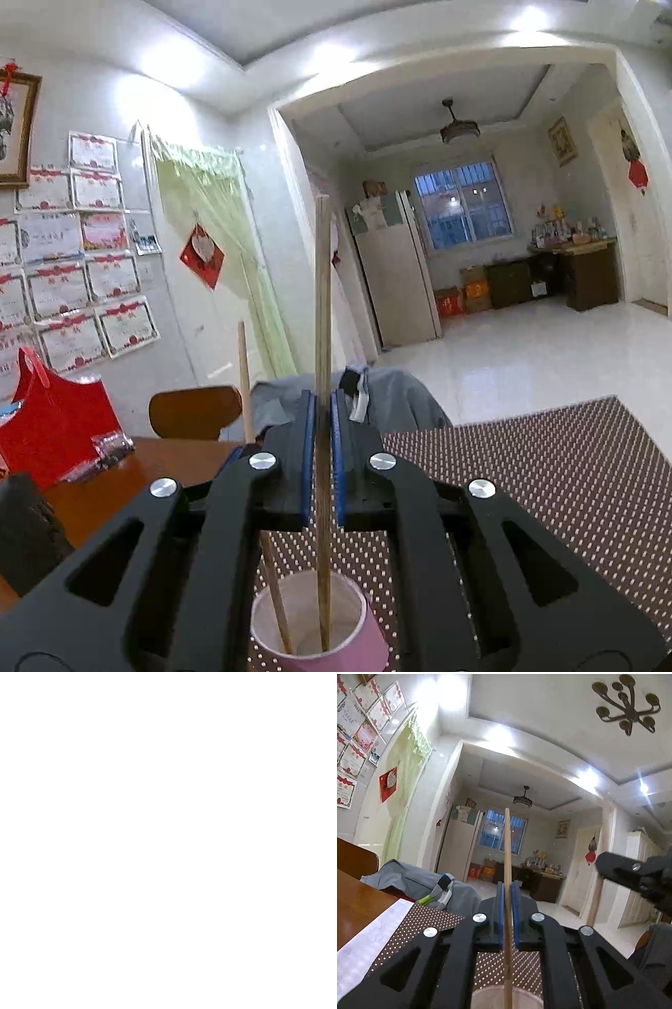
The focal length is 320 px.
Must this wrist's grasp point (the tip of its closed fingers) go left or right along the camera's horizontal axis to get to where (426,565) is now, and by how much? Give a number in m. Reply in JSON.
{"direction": "right", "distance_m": 0.022}

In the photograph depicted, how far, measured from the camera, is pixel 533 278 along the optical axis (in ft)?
12.110

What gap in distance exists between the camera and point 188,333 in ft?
4.746

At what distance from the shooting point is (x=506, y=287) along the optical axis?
3.813m

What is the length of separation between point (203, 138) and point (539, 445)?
2.312 m

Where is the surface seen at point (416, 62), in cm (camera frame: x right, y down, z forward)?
(60.1, -192.4, 159.2)

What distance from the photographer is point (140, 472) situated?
23.53 inches

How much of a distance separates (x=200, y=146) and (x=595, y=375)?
2.980m

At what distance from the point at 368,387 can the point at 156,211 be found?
1346mm

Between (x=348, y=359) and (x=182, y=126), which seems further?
(x=348, y=359)

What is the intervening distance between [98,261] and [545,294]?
15.152 ft

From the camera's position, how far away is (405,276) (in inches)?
137.28

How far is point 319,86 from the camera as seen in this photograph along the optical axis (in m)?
1.814

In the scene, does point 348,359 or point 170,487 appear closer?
point 170,487

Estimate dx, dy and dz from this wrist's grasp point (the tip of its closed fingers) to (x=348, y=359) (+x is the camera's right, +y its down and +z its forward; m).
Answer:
(0.102, 0.150, 2.330)

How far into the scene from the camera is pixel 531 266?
367.5cm

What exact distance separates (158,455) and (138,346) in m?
0.635

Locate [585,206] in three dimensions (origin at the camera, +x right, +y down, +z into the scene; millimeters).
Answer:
(3022, -1494, 2744)

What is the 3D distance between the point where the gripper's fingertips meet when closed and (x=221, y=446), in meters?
0.646

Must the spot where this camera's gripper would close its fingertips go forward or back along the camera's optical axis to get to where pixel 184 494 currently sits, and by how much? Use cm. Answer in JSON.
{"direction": "back", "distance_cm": 6.4}

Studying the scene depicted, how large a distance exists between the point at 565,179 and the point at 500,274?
165.5cm

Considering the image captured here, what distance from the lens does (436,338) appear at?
3.556 meters

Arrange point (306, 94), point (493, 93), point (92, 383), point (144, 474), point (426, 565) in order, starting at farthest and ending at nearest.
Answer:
point (493, 93)
point (306, 94)
point (92, 383)
point (144, 474)
point (426, 565)

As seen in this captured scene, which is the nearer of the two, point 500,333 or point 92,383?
point 92,383

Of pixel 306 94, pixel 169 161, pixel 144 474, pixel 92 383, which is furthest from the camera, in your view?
pixel 306 94

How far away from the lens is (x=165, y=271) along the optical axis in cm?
134.4

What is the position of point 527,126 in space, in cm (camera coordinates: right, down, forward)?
(268.4, -283.1, 311.1)
